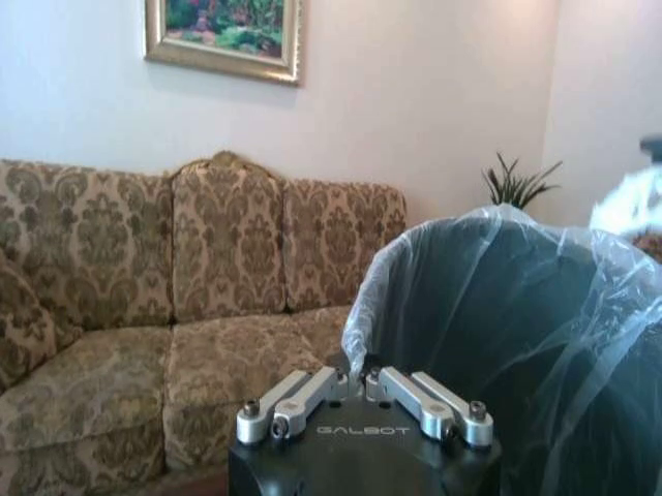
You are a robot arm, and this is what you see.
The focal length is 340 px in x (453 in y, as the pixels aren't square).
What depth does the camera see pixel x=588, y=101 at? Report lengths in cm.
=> 255.0cm
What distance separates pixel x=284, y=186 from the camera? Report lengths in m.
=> 1.791m
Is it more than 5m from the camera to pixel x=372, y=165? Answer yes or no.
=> No
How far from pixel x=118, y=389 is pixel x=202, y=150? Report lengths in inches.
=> 42.4in
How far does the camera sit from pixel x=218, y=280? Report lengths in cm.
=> 160.2cm
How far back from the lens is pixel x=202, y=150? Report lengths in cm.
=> 183.0cm
